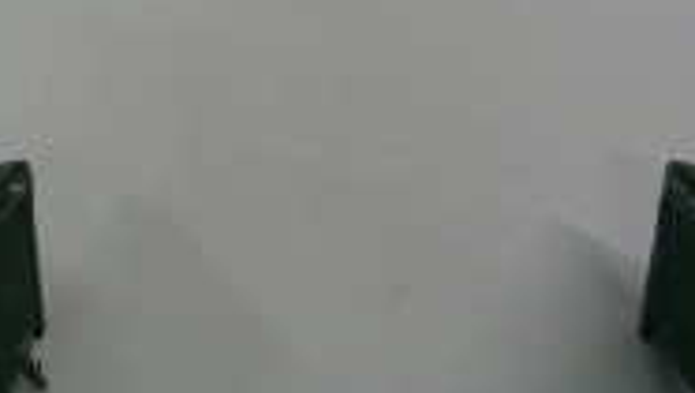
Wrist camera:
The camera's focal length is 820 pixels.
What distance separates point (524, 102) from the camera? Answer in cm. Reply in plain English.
Relative to the camera, point (524, 102) sits at a depth of 13 centimeters.

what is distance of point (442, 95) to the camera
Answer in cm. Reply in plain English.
Relative to the camera, point (442, 95) sits at a depth of 13 centimeters.

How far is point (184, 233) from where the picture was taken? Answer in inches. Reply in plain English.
From where the picture was taken, point (184, 233) is about 5 inches away.

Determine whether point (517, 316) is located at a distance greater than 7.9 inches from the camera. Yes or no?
no

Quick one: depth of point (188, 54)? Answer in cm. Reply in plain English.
From the lens, point (188, 54) is about 13 centimeters away.

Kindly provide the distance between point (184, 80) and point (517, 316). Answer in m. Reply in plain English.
Point (184, 80) and point (517, 316) are 0.06 meters apart.

